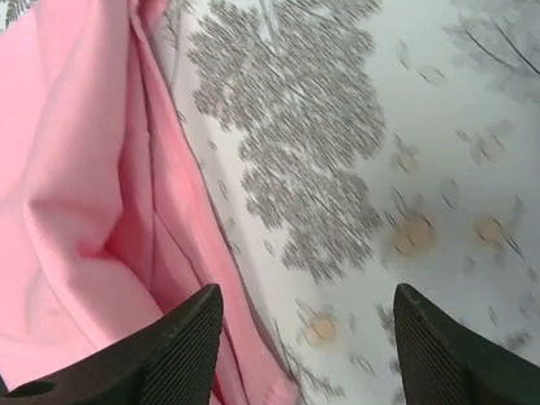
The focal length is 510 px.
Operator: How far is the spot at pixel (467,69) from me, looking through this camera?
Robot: 157 millimeters.
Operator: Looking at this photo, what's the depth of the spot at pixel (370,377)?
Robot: Approximately 197 millimeters.
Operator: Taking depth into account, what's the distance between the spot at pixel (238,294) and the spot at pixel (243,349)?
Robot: Straight line: 24 millimeters.
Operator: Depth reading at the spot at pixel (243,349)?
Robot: I'd say 222 millimeters.
